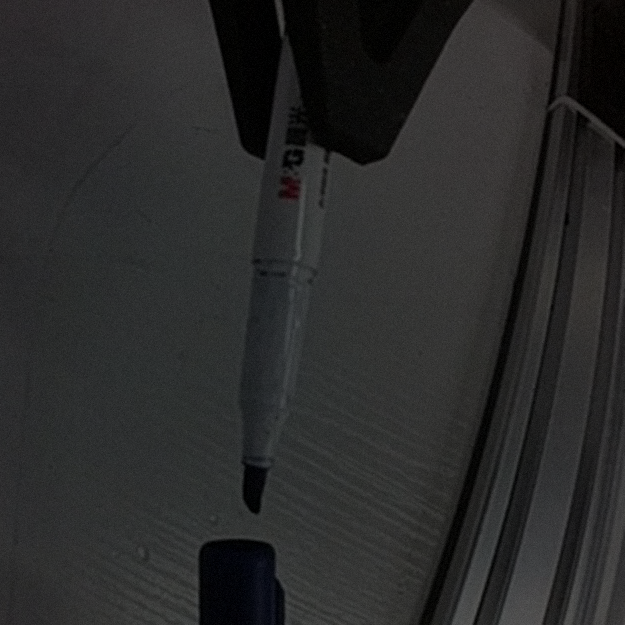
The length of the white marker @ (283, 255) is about 6 centimeters.
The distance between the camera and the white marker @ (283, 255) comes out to 10 centimeters.
